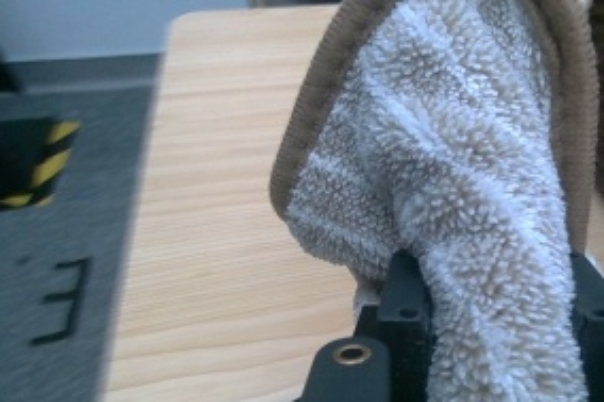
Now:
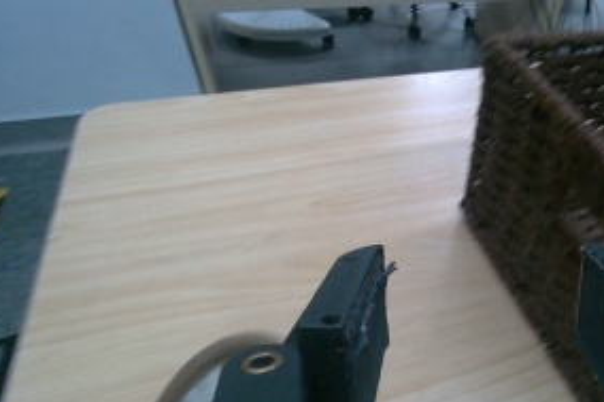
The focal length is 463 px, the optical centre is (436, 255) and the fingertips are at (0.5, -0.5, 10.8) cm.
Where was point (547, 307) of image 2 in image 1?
out of view
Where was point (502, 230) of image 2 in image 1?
out of view
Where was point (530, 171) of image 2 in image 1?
out of view
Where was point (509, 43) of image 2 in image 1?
out of view
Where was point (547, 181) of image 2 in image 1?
out of view
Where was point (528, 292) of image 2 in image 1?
out of view
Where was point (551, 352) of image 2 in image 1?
out of view
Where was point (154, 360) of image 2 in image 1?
[260, 235]
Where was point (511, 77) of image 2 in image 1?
out of view
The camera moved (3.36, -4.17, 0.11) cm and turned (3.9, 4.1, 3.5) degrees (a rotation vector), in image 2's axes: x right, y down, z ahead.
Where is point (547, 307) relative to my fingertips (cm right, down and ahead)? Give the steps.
In image 1: out of view, so can't triangulate
Depth by eye ≈ 25.0 cm
Right of the camera = (x - centre x) · depth / focal length = (547 - 436) · 25.0 / 463 = 6.0 cm
Down from the camera = (y - centre y) · depth / focal length = (307 - 255) · 25.0 / 463 = 2.8 cm
From the fingertips = (right, down, depth) - fingertips = (6.0, 2.8, 25.0) - (0.5, -0.5, 10.8) = (5.5, 3.3, 14.2) cm
Would closing now pinch that exact spot? no
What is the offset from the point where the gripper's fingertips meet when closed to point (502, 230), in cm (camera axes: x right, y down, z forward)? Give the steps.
In image 1: out of view, so can't triangulate
Depth by eye ≈ 28.0 cm
Right of the camera = (x - centre x) · depth / focal length = (502 - 436) · 28.0 / 463 = 4.0 cm
Down from the camera = (y - centre y) · depth / focal length = (230 - 255) · 28.0 / 463 = -1.5 cm
From the fingertips = (right, down, depth) - fingertips = (4.0, -1.5, 28.0) - (0.5, -0.5, 10.8) = (3.5, -1.0, 17.2) cm
Would closing now pinch that exact spot? no
